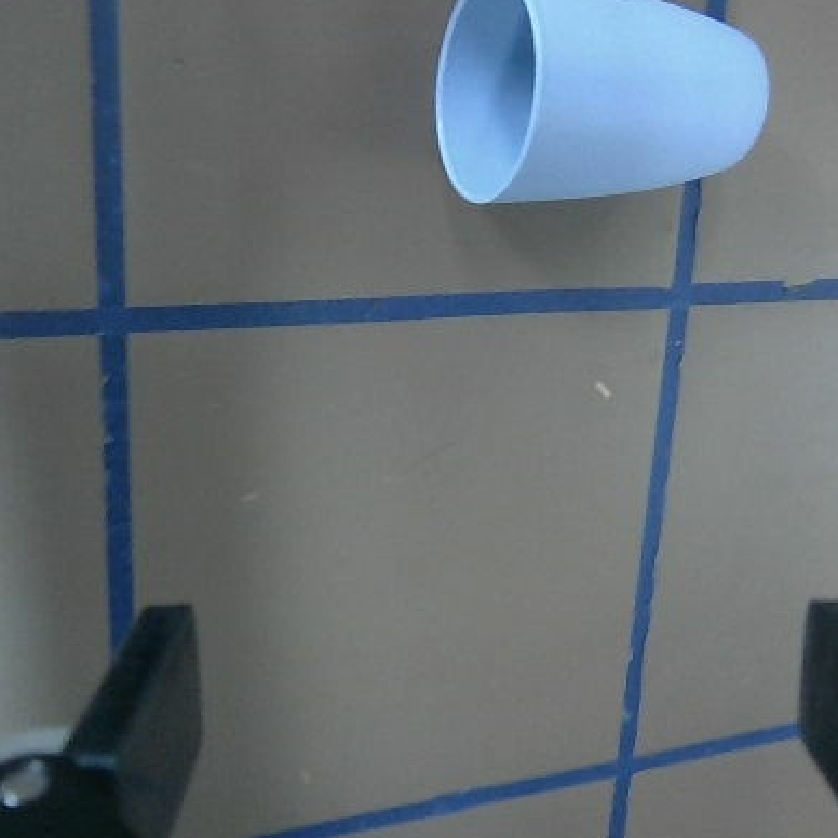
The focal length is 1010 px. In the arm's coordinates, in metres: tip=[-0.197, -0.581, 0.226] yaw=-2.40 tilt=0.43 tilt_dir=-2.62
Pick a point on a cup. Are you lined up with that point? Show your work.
Cup: at (577, 89)
Spot straight below the gripper: (199, 312)
Offset right in the image ≈ 0.112 m
Offset up in the image ≈ 0.078 m
Image right, in the arm's axes = (cos(yaw), sin(yaw)) = (cos(-2.40), sin(-2.40)) = (-0.737, -0.675)
Image up, in the arm's axes = (-sin(yaw), cos(yaw)) = (0.675, -0.737)
Move = offset right * image right + offset up * image up = 0.112 * (-0.737, -0.675) + 0.078 * (0.675, -0.737) = (-0.030, -0.133) m
Goal = tip + move = (-0.197, -0.581) + (-0.030, -0.133) = (-0.227, -0.714) m
Distance to move = sqrt((-0.030)^2 + (-0.133)^2) = 0.136 m
Lined up (within 0.02 m)? 0.136 >= 0.02, so no
